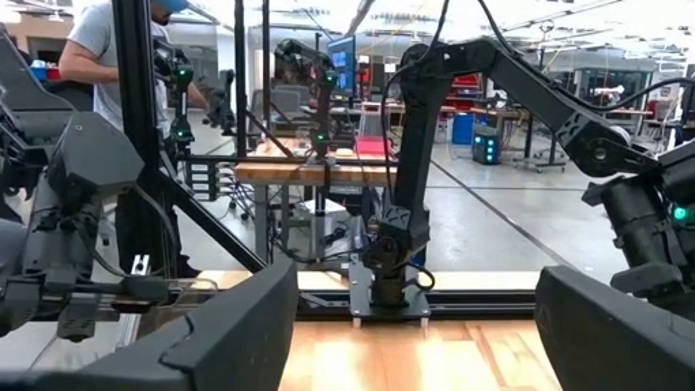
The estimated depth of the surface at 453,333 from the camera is 66.6 cm.
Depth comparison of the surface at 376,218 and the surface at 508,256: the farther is the surface at 508,256.
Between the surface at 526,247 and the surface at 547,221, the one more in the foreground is the surface at 526,247.
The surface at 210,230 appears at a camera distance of 67.2 cm.
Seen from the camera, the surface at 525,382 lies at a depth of 55.1 cm.
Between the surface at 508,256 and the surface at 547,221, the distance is 104.2 cm.
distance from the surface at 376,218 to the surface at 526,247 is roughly 289.8 cm
